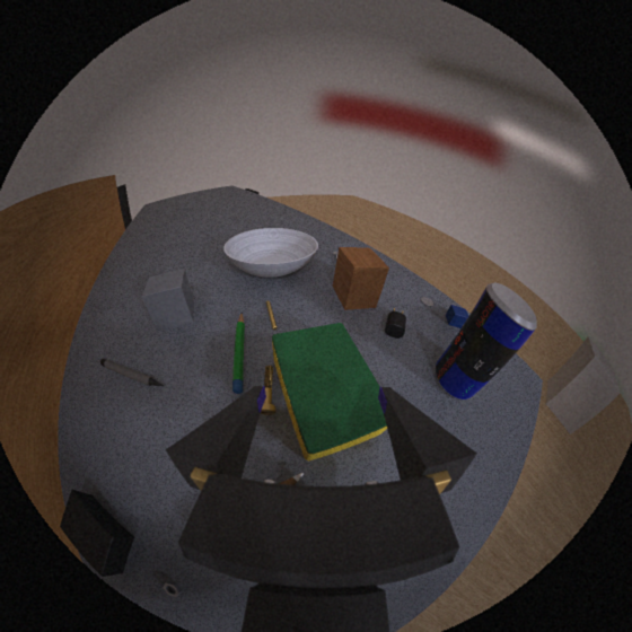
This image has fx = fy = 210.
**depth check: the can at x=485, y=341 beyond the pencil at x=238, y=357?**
nope

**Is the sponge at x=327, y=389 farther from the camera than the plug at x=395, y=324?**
nope

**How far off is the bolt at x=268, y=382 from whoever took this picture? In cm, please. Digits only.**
18.5

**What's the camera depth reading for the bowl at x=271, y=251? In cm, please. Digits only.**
39.1

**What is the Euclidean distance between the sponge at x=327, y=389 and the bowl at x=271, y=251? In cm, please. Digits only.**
31.2

